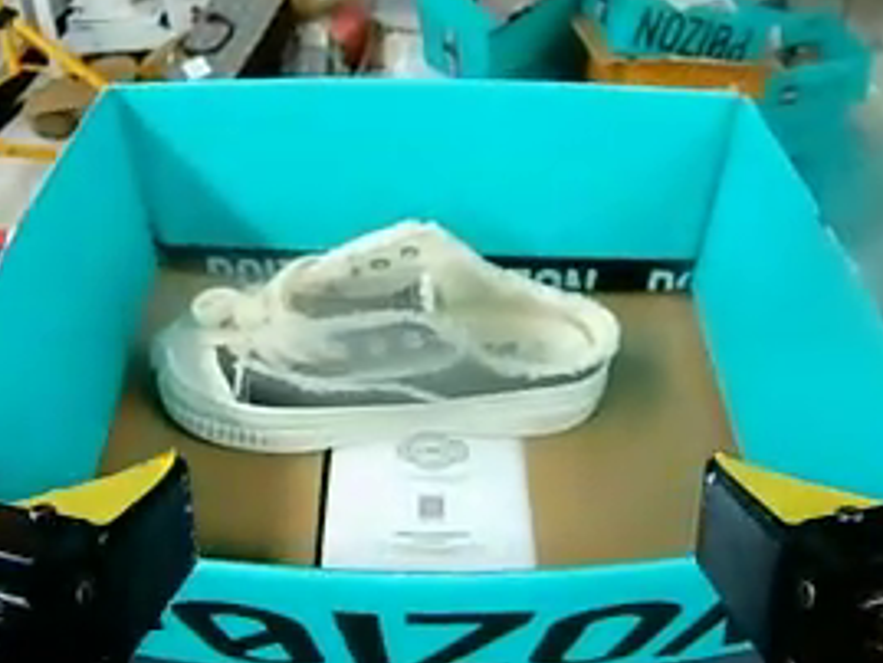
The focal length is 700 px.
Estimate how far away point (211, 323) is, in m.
0.359
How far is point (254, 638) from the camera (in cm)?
22.6
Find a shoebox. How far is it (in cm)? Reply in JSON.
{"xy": [658, 201], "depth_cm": 43.6}
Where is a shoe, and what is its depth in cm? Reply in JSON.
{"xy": [388, 336], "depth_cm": 32.5}
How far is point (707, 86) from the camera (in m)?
1.317
